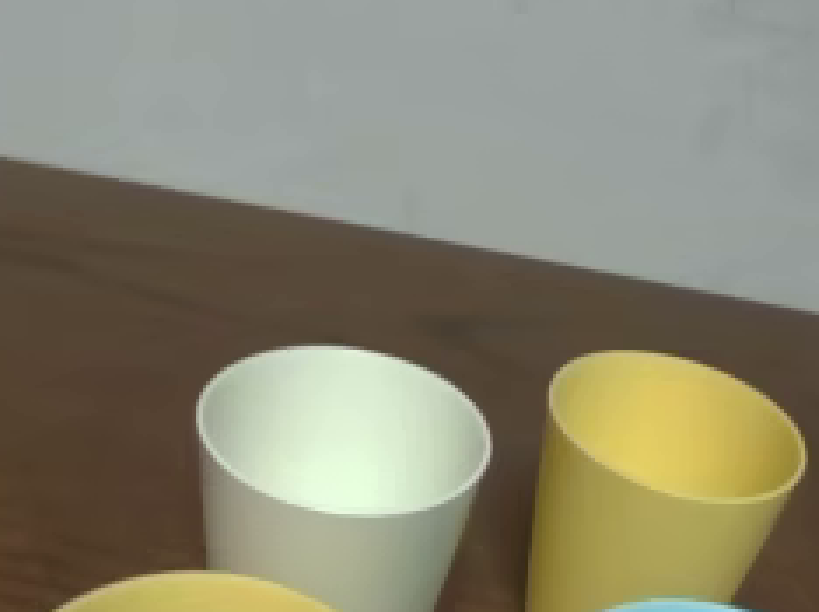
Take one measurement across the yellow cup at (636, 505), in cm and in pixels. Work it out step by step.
True size: about 6.7 cm
Edge pixels: (537, 493), (776, 523)
Apparent size = sqrt((776 - 537)^2 + (523 - 493)^2) = 241 px
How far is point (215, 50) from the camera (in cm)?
55.9
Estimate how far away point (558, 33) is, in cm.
53.4
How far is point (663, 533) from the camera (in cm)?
30.3
